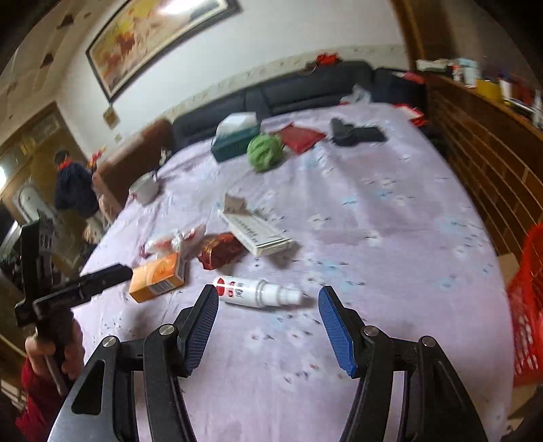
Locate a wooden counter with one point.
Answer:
[492,143]

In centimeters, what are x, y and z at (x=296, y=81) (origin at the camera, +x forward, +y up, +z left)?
(116.3, 107.5, -20.1)

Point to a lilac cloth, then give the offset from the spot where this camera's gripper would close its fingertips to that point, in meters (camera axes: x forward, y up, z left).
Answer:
(373, 204), offset (0.126, 0.078, -0.143)

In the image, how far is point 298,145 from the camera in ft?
1.406

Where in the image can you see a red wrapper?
[221, 250]

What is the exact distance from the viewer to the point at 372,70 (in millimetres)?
939

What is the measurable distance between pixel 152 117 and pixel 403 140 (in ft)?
7.952

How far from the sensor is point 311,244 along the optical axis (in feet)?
0.823

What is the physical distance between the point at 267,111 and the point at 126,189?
1317 millimetres

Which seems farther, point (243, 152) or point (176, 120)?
point (176, 120)

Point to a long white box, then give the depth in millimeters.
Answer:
[255, 231], 257 millimeters

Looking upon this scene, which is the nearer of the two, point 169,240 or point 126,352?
point 126,352

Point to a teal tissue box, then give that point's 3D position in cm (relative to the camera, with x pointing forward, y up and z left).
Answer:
(234,138), at (49.4, 24.9, 8.6)

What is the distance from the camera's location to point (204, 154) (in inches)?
24.23

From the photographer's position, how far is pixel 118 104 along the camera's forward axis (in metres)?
1.671

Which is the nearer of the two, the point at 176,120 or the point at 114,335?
the point at 114,335

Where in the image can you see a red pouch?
(302, 136)

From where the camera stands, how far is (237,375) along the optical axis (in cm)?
17.0

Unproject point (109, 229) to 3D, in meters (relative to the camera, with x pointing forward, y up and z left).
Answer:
(0.554, 0.017, 0.532)

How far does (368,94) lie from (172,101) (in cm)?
179.8

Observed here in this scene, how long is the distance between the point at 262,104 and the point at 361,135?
123.1cm

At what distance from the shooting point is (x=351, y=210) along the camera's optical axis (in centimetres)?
26.3

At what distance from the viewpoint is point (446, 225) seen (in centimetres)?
18.4
